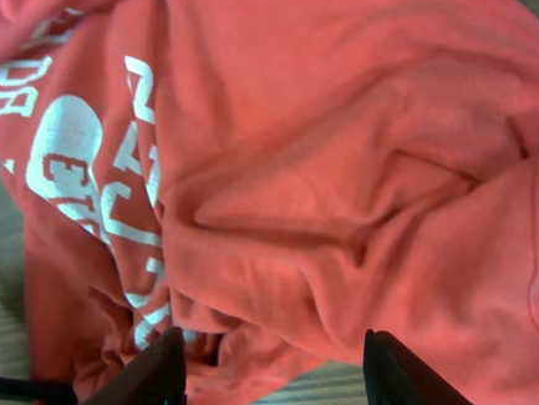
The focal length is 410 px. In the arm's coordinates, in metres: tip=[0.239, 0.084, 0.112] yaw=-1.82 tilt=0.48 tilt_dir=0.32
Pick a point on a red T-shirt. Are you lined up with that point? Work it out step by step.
Red T-shirt: at (321, 158)
Going straight down, the gripper lands at: (345, 263)
Offset right in the image ≈ -0.014 m
Offset up in the image ≈ 0.053 m
Image right, in the arm's axes = (cos(yaw), sin(yaw)) = (cos(-1.82), sin(-1.82)) = (-0.247, -0.969)
Image up, in the arm's axes = (-sin(yaw), cos(yaw)) = (0.969, -0.247)
Move = offset right × image right + offset up × image up = -0.014 × (-0.247, -0.969) + 0.053 × (0.969, -0.247) = (0.055, 0.000) m
New position = tip + move = (0.239, 0.084) + (0.055, 0.000) = (0.294, 0.084) m
Distance to move = √(0.055² + 0.000²) = 0.055 m
Lined up (within 0.02 m)? 0.055 ≥ 0.02, so no
